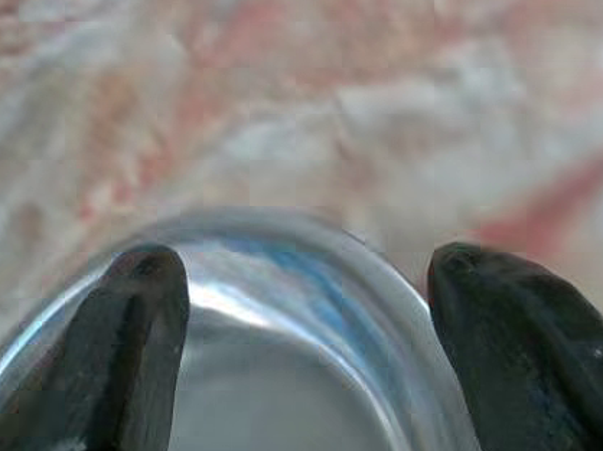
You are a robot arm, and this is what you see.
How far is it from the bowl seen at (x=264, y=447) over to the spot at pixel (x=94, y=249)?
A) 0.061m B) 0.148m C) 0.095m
B) 0.148m
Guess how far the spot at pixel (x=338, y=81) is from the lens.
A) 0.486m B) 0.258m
B) 0.258m
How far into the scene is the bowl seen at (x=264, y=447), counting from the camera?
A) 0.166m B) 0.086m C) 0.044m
A) 0.166m
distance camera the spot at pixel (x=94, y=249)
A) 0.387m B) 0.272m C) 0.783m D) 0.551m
B) 0.272m
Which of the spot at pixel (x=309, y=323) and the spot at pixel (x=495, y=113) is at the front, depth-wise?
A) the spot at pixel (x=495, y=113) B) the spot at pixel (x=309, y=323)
B) the spot at pixel (x=309, y=323)
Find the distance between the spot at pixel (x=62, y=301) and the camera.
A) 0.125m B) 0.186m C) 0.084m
B) 0.186m
